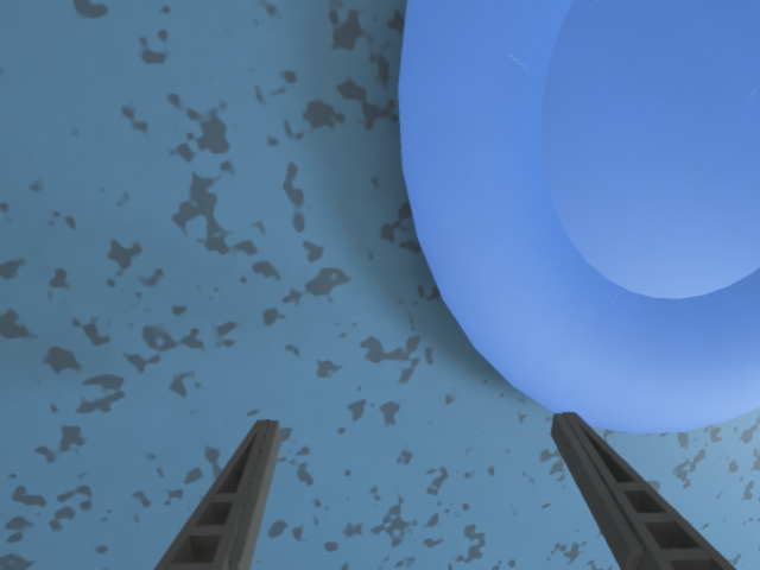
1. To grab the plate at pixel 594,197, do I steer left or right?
That's right.
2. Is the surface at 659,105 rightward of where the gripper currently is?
yes
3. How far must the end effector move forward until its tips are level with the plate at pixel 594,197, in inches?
1.9 in along the approach axis.
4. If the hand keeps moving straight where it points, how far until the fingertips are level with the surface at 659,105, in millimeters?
57 mm more.
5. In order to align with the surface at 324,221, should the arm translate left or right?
Pretty sure it's left.
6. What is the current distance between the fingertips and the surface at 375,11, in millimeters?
106 mm.
